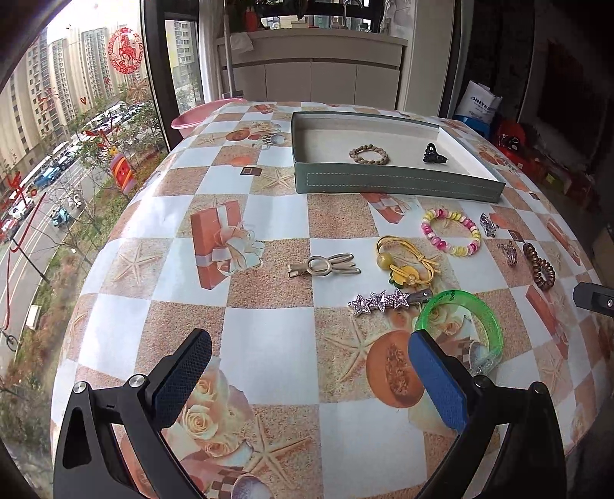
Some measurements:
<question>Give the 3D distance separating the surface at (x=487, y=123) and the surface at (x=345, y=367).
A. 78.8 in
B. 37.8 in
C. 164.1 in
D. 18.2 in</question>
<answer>A.</answer>
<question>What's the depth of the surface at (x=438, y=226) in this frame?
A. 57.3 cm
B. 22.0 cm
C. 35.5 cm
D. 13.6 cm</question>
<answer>B.</answer>
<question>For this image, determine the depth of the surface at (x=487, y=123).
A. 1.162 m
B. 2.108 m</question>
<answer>A.</answer>
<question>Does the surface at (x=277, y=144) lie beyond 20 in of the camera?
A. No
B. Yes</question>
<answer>A.</answer>
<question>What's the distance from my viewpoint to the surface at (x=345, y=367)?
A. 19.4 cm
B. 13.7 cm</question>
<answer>B.</answer>
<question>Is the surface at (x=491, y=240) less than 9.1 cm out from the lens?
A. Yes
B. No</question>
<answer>B.</answer>
